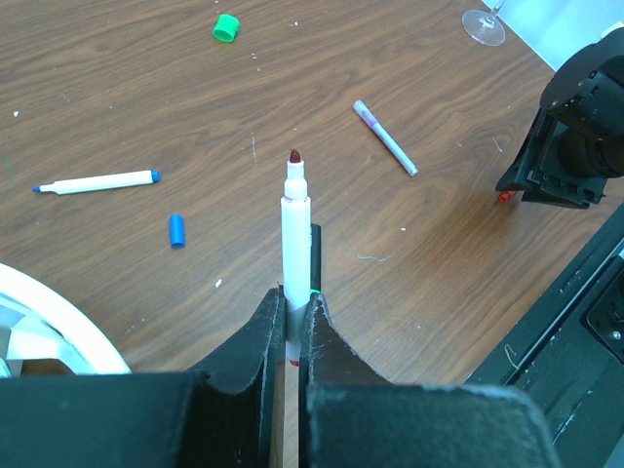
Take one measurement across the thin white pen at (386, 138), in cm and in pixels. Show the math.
Real size: about 12.0 cm
Edge pixels: (355, 102), (416, 173)
Size in pixels = sqrt((416 - 355)^2 + (173 - 102)^2) = 94 px
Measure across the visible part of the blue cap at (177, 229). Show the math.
Real size: about 3.2 cm
Edge pixels: (177, 214), (177, 247)
Size in pixels = 247 - 214 = 33 px
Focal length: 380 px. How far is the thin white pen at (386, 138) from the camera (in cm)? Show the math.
Distance from the camera = focal length * real size / size in pixels = 380 * 12.0 / 94 = 48.5 cm
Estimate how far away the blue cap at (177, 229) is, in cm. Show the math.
Distance from the camera = focal length * real size / size in pixels = 380 * 3.2 / 33 = 36.8 cm
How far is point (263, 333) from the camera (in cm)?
9.8
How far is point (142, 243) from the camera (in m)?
0.36
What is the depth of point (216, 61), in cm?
46.9
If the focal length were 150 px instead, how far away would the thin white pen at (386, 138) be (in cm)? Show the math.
Distance from the camera = focal length * real size / size in pixels = 150 * 12.0 / 94 = 19.1 cm
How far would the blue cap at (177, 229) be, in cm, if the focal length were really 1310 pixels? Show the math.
Distance from the camera = focal length * real size / size in pixels = 1310 * 3.2 / 33 = 127.0 cm
